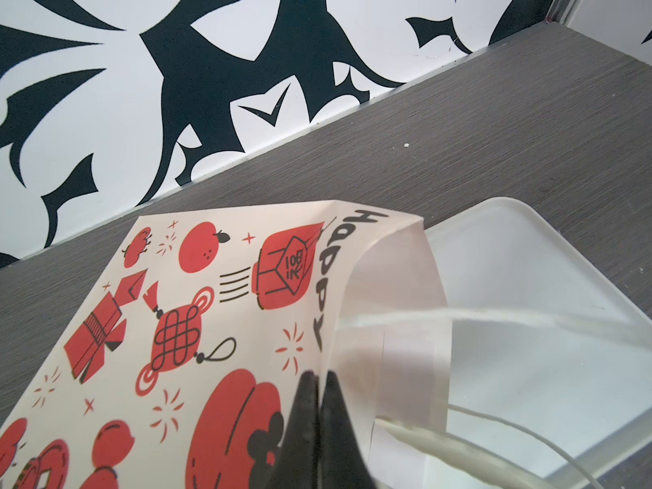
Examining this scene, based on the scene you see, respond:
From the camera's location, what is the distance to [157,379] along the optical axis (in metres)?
0.187

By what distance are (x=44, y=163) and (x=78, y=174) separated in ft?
0.114

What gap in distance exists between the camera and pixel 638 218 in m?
0.317

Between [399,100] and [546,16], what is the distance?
1.256 feet

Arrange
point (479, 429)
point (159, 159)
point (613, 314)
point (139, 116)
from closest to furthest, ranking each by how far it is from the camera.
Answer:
1. point (479, 429)
2. point (613, 314)
3. point (139, 116)
4. point (159, 159)

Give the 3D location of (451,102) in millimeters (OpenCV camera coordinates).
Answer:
(200, -214, 438)

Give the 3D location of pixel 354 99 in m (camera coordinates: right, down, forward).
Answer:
(0.050, -0.241, 0.476)

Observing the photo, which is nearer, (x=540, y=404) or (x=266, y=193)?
(x=540, y=404)

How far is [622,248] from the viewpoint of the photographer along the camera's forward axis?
11.93 inches

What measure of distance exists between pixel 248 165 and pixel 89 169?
0.709 feet

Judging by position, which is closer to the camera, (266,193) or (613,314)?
(613,314)

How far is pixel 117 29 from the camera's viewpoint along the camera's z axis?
27.7cm

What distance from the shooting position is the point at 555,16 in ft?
1.750

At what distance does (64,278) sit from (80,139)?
0.574 feet

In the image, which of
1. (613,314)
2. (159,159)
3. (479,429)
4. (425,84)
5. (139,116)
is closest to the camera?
(479,429)

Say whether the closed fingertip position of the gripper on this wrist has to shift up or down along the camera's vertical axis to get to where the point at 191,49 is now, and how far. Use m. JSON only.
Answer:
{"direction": "up", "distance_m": 0.271}

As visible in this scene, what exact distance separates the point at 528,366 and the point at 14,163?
1.985ft

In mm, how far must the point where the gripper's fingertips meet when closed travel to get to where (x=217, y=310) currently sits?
120

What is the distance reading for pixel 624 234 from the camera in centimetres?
31.0

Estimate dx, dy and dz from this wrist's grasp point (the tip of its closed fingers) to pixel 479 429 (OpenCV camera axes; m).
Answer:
(0.133, 0.098, 0.146)

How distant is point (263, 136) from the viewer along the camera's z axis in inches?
17.63

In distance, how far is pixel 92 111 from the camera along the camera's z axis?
0.317 meters

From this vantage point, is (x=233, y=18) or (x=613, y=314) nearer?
(x=613, y=314)

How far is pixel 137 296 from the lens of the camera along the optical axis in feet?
0.749

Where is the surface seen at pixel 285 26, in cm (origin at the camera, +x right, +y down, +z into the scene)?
(-5.5, -26.9, 34.7)

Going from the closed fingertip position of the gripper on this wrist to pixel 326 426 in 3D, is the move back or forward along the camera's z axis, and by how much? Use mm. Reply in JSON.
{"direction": "back", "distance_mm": 24}

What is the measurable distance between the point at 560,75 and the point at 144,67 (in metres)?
0.606
